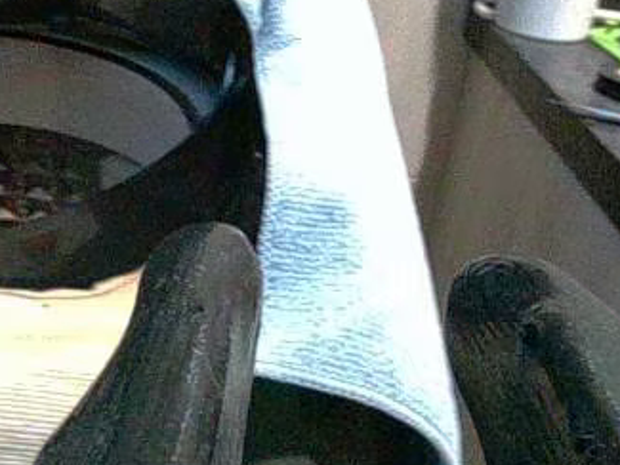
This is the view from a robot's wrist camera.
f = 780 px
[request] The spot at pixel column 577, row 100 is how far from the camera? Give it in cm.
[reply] 62.4cm
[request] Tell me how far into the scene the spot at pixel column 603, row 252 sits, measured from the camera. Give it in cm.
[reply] 54.1cm
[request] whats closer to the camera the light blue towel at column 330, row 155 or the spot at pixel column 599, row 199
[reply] the light blue towel at column 330, row 155
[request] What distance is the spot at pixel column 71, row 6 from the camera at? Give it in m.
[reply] 0.550m
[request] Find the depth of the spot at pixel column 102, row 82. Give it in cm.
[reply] 59.4cm
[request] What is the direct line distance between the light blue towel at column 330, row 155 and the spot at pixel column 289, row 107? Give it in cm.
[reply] 3.2cm
